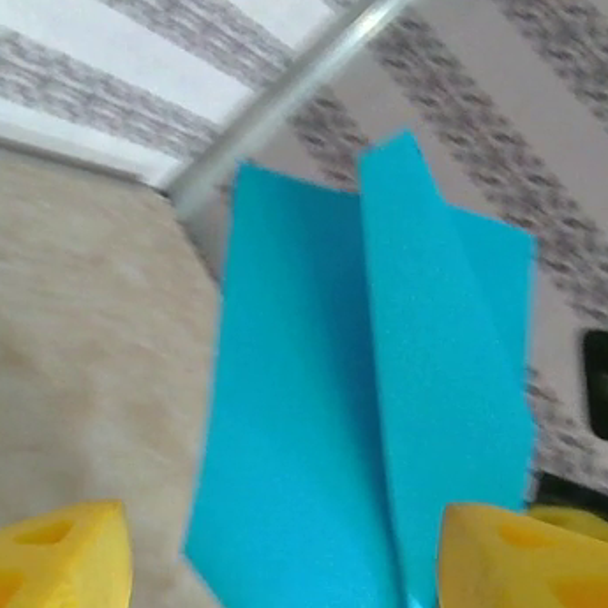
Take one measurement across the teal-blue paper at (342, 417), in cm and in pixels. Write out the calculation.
True span ≈ 8.7 cm
Edge pixels: (211, 399), (529, 443)
Span in the image = √((529 - 211)² + (443 - 399)²) = 321 px
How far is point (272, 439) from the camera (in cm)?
17.2
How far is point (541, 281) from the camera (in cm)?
72.4
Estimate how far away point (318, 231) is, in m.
0.180
